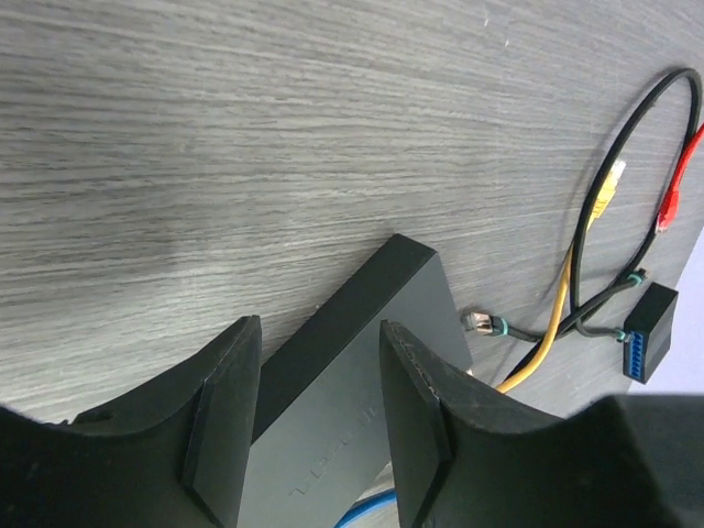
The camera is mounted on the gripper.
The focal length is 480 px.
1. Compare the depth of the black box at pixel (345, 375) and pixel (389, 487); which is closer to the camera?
black box at pixel (345, 375)
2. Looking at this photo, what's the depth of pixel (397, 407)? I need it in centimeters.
11
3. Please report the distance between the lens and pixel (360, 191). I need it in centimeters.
20
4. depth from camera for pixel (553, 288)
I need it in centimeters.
38
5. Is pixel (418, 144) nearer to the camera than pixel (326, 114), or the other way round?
pixel (326, 114)
